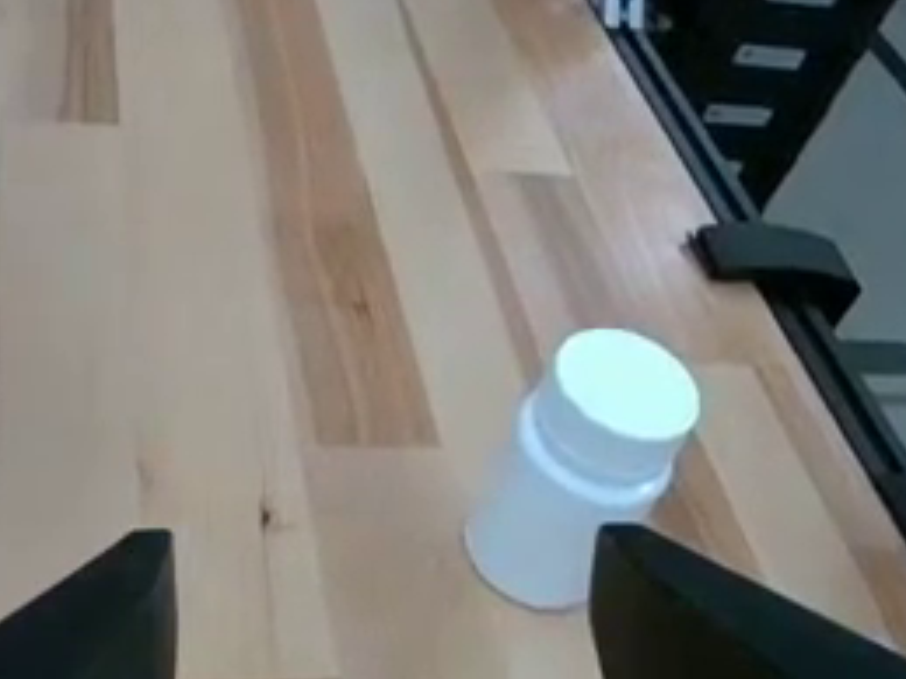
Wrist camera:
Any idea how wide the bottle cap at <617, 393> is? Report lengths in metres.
0.033
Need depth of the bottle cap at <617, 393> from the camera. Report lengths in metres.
0.264
